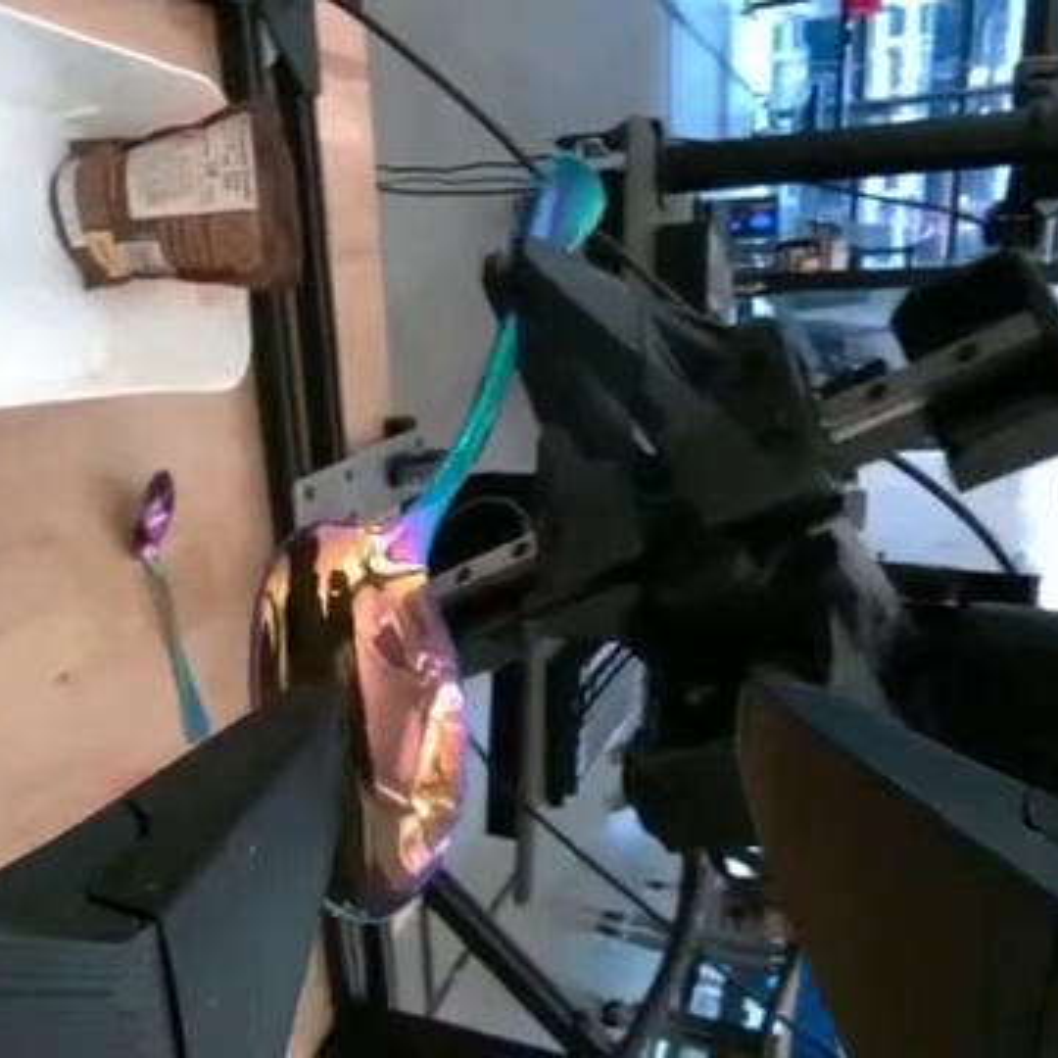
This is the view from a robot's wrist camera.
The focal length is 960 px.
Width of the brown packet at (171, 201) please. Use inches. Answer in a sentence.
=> The brown packet at (171, 201) is roughly 2.6 inches across.
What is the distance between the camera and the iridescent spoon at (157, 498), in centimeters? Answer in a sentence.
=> From the viewpoint of this photo, the iridescent spoon at (157, 498) is 49.2 centimeters away.
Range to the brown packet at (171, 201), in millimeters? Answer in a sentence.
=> Relative to the camera, the brown packet at (171, 201) sits at a depth of 417 millimeters.
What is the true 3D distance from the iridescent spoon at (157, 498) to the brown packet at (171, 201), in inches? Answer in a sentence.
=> Measured in 3D, the distance from the iridescent spoon at (157, 498) to the brown packet at (171, 201) is 5.9 inches.
